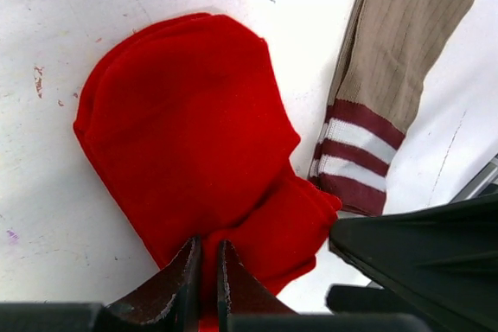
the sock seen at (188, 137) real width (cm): 7.8
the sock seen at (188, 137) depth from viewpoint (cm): 12.9
